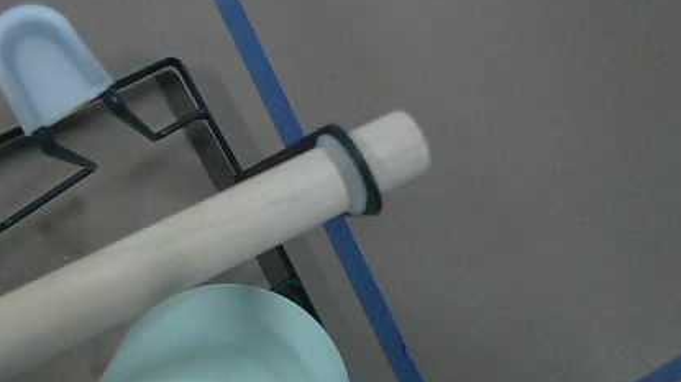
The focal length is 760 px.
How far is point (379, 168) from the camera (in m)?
0.144
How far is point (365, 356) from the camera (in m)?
0.324
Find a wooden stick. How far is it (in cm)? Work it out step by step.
Location: (63, 297)
Endpoints: (20, 287), (53, 355)
Size in the image = sqrt((53 - 20)**2 + (355 - 287)**2) = 76 px
Physical size ~ 1.3 cm
Distance from the camera = focal length * physical size / size in the image = 760 * 1.3 / 76 = 13.0 cm
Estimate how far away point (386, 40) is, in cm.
34.1
